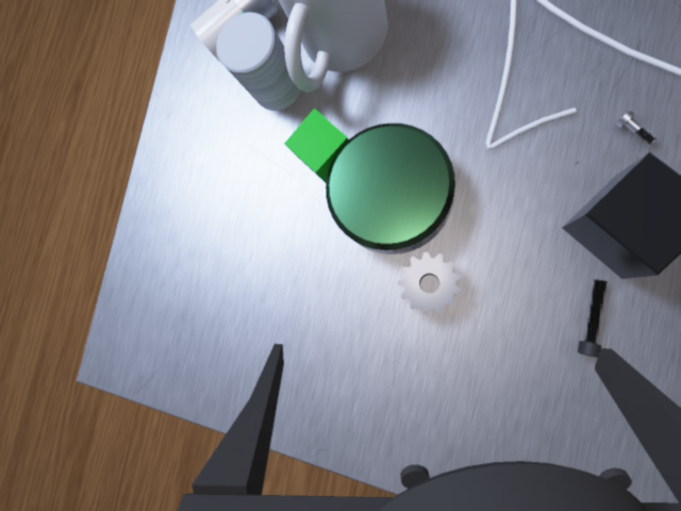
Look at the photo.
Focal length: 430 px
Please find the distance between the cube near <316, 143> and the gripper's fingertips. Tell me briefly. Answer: The cube near <316, 143> is 19.8 cm away.
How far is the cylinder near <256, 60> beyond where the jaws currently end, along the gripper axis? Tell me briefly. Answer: Around 19.7 cm forward.
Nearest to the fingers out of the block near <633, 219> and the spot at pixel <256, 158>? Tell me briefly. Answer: Nearer: the block near <633, 219>
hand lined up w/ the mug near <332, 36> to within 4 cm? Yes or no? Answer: no
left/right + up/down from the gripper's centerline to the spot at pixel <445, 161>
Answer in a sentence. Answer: The offset is 3.2 cm to the right and 1.8 cm up.
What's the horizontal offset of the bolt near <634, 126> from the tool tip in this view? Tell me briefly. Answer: It's 15.3 cm to the right.
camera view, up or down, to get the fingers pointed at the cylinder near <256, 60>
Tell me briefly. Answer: The answer is up.
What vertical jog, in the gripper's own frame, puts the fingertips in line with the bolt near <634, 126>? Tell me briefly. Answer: Approximately 3.7 cm up.
